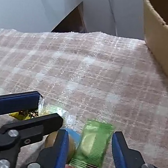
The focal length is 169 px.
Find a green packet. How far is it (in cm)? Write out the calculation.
Pixel: (92, 150)
Edges: (78, 142), (106, 151)
Span in the image = sqrt((106 - 78)^2 + (151 - 142)^2) = 29 px
True span: about 2.3 cm
Distance from the camera = focal length * true span / span in the image = 169 * 2.3 / 29 = 13.4 cm
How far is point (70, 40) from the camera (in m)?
0.226
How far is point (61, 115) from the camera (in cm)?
15.5
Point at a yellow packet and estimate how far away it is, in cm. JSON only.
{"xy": [21, 114], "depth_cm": 16.1}
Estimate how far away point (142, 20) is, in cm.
56.5
